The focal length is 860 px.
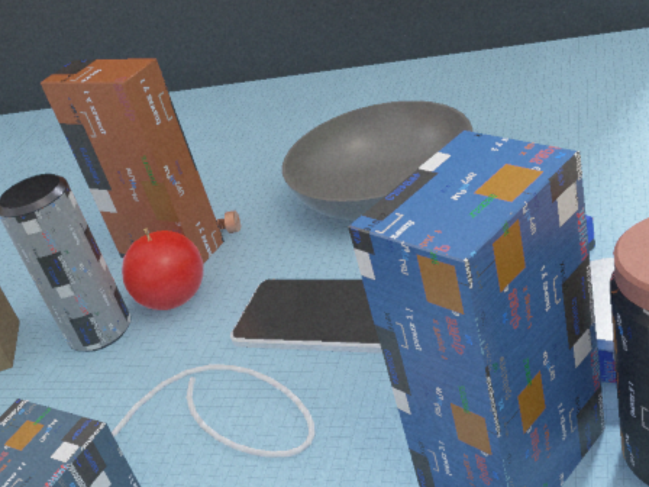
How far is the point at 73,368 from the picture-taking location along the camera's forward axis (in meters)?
0.65

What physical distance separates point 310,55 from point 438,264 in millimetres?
680

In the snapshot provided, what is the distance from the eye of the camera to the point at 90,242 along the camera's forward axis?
627mm

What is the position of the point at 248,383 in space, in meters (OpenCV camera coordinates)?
(-0.052, 0.095, 0.587)

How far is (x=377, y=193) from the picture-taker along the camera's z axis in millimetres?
741

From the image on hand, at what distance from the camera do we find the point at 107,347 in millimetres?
660

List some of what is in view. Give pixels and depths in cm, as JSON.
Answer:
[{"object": "can", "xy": [64, 261], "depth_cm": 61.1}, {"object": "bowl", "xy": [367, 154], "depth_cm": 78.6}, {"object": "box", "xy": [487, 323], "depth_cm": 36.3}]

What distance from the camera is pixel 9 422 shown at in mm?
510

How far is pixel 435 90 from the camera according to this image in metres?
0.89

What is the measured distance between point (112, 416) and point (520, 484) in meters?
0.30

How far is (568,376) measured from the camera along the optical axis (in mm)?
432

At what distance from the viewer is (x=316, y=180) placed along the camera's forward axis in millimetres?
760

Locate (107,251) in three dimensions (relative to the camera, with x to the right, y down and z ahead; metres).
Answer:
(-0.197, 0.007, 0.780)
